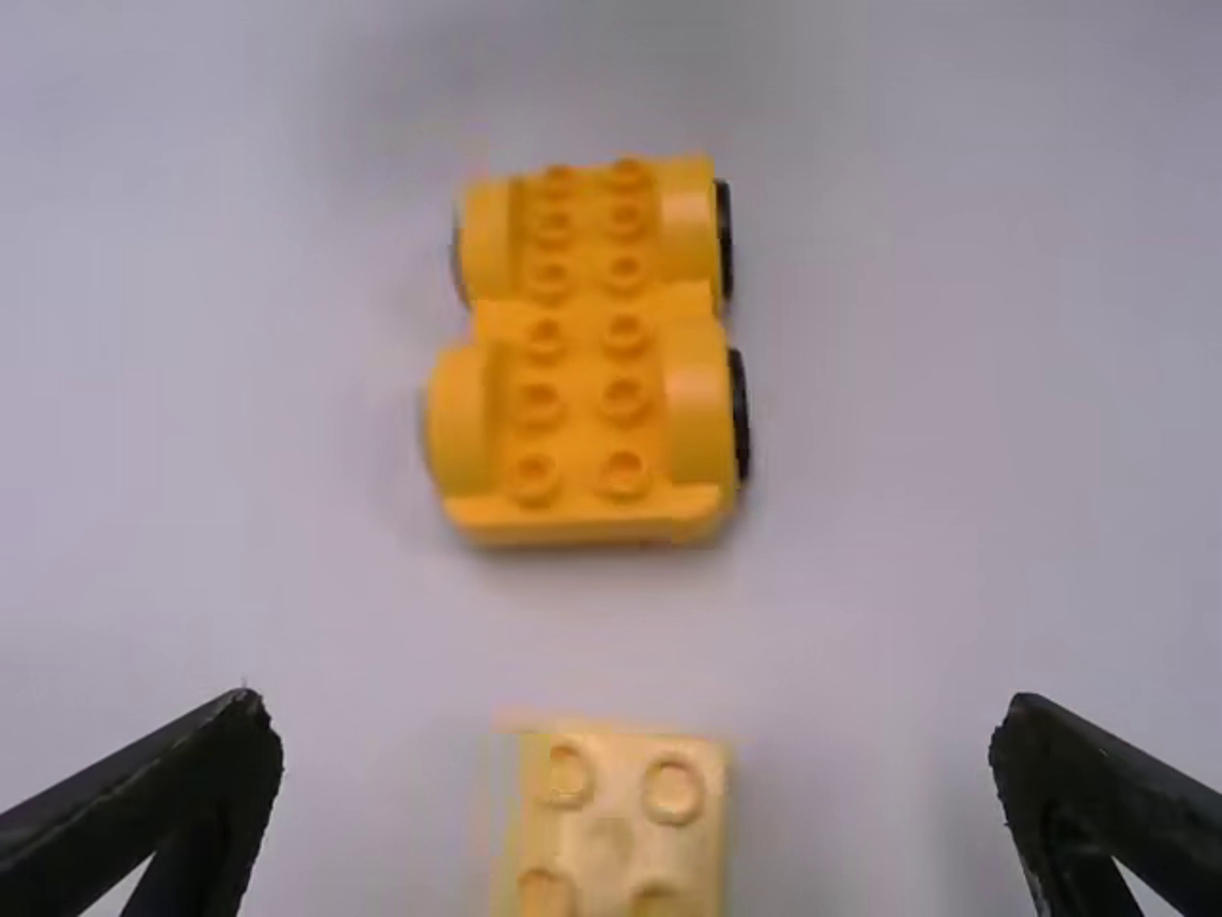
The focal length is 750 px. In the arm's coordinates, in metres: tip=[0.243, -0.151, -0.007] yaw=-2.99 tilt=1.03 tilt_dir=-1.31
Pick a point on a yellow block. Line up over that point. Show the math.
Yellow block: at (615, 824)
Going straight down, the gripper lands at: (651, 761)
Offset right in the picture ≈ -0.005 m
Offset up in the picture ≈ -0.008 m
Picture right, in the arm's axes = (cos(yaw), sin(yaw)) = (cos(-2.99), sin(-2.99)) = (-0.989, -0.151)
Picture up, in the arm's axes = (-sin(yaw), cos(yaw)) = (0.151, -0.989)
Move = offset right × picture right + offset up × picture up = -0.005 × (-0.989, -0.151) + (-0.008) × (0.151, -0.989) = (0.004, 0.009) m
Goal = tip + move = (0.243, -0.151) + (0.004, 0.009) = (0.247, -0.142) m
Length of the move = √(0.004² + 0.009²) = 0.010 m
Lined up before the move (within 0.02 m)? 0.010 < 0.02, so yes
